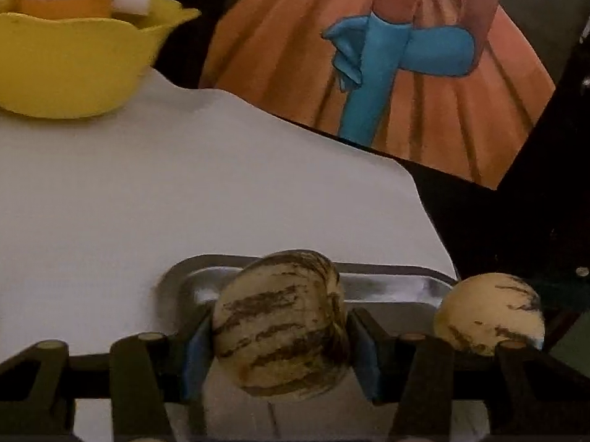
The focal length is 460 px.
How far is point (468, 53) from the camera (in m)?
0.688
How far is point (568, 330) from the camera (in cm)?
71.5
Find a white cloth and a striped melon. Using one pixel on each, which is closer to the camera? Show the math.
White cloth: at (62, 222), depth ≈ 25.3 cm
Striped melon: at (278, 319), depth ≈ 13.0 cm
Depths: 13.0 < 25.3
Closer to the camera: striped melon
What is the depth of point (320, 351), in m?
0.128
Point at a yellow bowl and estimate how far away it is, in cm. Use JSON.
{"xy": [31, 66], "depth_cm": 27.6}
